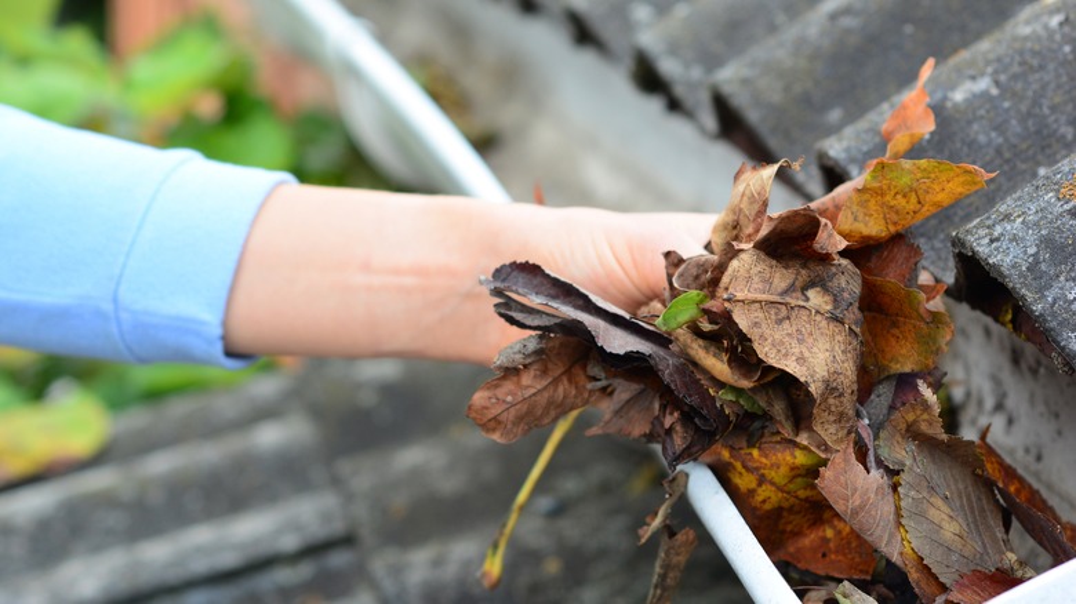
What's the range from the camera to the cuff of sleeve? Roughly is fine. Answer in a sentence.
The cuff of sleeve appears at a camera distance of 72 centimeters.
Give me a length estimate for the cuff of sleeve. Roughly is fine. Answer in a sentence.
The overall length of the cuff of sleeve works out to 9 centimeters.
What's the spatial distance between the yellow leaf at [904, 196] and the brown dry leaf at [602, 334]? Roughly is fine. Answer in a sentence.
In the real scene, the yellow leaf at [904, 196] and the brown dry leaf at [602, 334] are separated by 11 centimeters, point to point.
